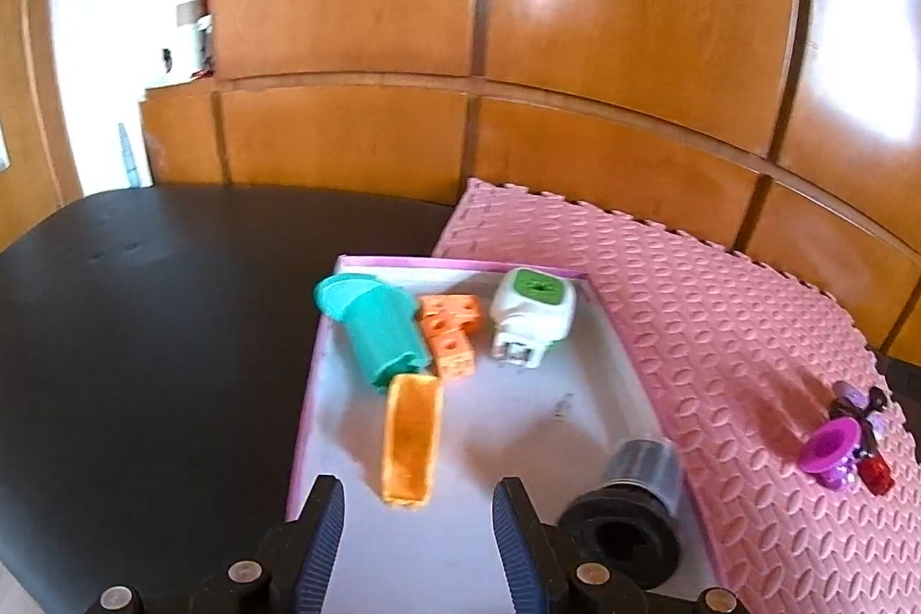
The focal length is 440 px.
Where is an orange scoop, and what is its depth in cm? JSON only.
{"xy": [413, 445], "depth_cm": 21.0}
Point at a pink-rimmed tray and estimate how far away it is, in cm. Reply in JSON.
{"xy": [305, 445], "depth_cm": 19.8}
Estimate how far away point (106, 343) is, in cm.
33.6
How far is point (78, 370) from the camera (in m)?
0.310
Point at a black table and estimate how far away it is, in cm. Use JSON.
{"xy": [96, 336], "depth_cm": 34.2}
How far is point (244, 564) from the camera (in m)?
0.076
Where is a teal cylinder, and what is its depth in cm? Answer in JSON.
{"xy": [380, 333], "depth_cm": 24.7}
